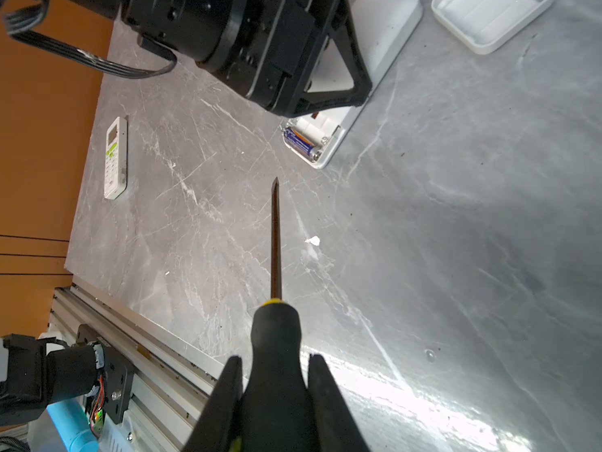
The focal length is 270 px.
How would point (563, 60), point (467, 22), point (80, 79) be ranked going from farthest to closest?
point (80, 79), point (467, 22), point (563, 60)

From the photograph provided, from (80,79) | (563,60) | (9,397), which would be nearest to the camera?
(563,60)

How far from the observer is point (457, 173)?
0.18 m

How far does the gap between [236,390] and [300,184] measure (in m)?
0.18

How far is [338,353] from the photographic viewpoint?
0.20 metres

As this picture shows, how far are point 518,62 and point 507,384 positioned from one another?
16.6 cm

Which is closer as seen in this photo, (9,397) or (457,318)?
(457,318)

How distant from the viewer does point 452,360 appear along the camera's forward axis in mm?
168

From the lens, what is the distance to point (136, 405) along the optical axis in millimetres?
342

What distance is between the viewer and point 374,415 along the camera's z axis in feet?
0.61

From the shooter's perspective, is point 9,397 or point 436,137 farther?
point 9,397

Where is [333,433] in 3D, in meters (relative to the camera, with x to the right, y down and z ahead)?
(0.007, 0.044, 0.065)

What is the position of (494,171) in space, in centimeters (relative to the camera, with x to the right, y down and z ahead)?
(11.0, -3.0, 16.8)

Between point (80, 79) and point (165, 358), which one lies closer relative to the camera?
point (165, 358)

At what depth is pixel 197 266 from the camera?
0.31 metres

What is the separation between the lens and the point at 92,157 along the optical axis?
562mm

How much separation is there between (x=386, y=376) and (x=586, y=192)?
0.461ft

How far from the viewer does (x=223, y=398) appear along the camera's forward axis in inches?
2.87

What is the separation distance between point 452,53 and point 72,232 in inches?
29.04

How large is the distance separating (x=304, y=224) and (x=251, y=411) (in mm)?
171

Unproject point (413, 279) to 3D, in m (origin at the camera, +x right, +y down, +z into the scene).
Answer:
(0.070, 0.032, 0.184)

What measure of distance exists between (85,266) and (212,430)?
0.60m

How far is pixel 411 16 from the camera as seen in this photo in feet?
0.63
